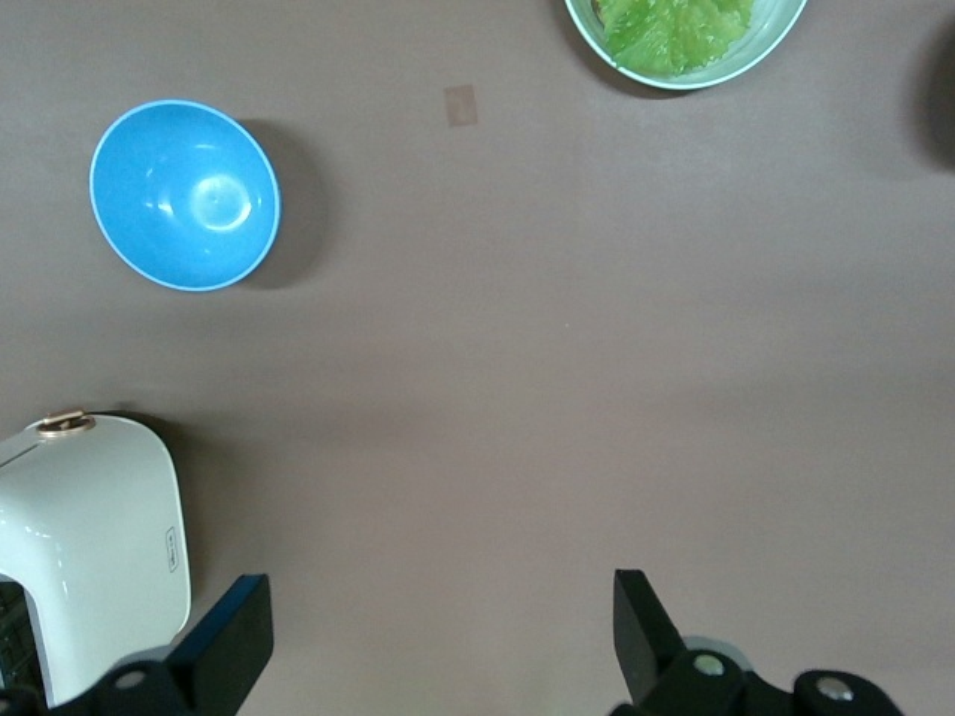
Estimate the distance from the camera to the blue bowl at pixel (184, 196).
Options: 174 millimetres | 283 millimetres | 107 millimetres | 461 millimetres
461 millimetres
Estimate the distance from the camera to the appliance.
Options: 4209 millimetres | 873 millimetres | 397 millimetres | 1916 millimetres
397 millimetres
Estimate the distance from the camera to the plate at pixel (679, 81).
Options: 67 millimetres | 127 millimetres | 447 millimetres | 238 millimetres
447 millimetres
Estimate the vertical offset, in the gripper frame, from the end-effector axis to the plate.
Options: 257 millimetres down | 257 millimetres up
257 millimetres up
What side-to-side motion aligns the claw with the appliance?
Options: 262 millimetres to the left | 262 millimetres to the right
262 millimetres to the left
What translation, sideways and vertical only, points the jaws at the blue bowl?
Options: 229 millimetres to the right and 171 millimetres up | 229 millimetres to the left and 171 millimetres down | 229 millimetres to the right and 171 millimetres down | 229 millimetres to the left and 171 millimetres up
229 millimetres to the left and 171 millimetres up
